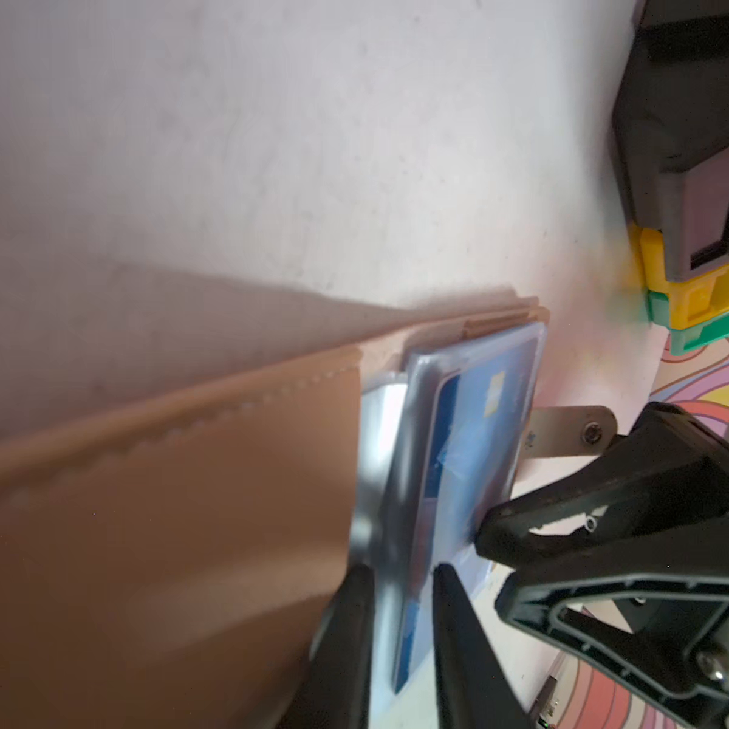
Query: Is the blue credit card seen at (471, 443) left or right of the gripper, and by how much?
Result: Right: 0.019 meters
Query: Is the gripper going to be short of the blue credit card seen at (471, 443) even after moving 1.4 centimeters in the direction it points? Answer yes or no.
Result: Yes
